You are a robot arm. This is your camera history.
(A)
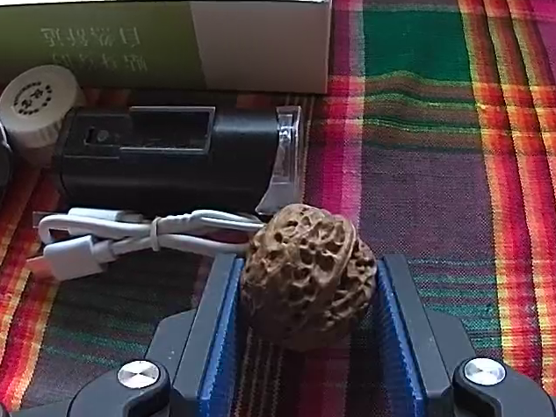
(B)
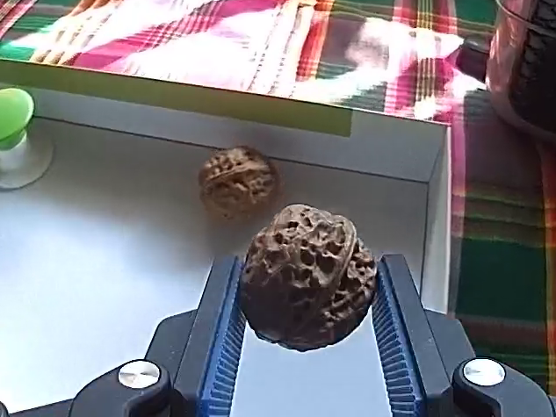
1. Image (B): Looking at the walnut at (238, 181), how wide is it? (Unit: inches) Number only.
1.0
